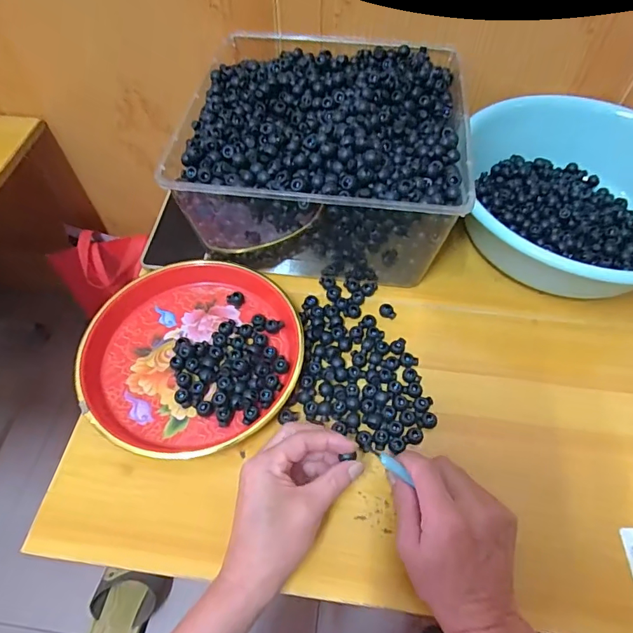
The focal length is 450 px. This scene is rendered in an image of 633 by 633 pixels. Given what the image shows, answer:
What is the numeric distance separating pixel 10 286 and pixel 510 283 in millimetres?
879

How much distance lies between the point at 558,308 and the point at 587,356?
63mm

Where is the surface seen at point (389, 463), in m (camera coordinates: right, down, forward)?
(0.059, 0.118, 0.363)

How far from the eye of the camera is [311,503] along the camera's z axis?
33.9cm

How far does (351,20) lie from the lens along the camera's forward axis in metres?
0.515

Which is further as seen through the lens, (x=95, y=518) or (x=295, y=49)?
(x=295, y=49)

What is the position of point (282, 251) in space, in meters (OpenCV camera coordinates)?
(-0.037, -0.070, 0.490)

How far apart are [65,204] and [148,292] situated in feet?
1.705

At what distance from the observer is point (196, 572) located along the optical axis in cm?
39.9

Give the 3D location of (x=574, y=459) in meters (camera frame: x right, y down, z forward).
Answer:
(0.245, 0.135, 0.428)

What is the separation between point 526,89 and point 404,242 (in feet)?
0.914

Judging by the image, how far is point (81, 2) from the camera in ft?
1.740

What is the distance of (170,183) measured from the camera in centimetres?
41.1

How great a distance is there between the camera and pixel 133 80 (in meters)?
0.606

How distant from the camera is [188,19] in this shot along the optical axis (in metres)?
0.531

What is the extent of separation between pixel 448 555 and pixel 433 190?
306 mm

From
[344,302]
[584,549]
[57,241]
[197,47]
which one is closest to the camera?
[584,549]

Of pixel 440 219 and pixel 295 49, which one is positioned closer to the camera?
pixel 440 219

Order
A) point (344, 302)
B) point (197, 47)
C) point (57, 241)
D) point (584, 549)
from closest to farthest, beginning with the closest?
point (584, 549)
point (344, 302)
point (197, 47)
point (57, 241)

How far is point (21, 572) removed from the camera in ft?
2.443

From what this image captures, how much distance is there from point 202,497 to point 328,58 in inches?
19.39

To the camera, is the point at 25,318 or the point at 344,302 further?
the point at 25,318

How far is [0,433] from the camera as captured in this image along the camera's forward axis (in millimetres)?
875
